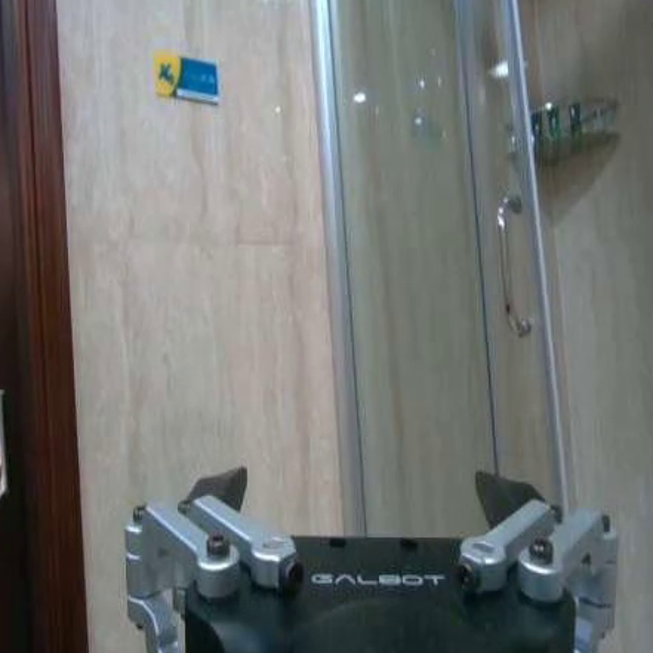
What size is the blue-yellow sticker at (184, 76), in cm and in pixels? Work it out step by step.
Actual size ≈ 11.8 cm
Edge pixels: (155, 73), (218, 81)
Size in the image = √((218 - 155)² + (81 - 73)²) = 64 px
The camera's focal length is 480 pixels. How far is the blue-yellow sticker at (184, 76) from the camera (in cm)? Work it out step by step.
Distance = focal length × actual size / size in the image = 480 × 11.8 / 64 = 88.5 cm
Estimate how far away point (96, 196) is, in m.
0.822
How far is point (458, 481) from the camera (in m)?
0.803
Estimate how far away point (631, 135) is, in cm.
135.5
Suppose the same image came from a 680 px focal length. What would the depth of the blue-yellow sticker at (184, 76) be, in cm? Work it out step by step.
Distance = focal length × actual size / size in the image = 680 × 11.8 / 64 = 125.4 cm
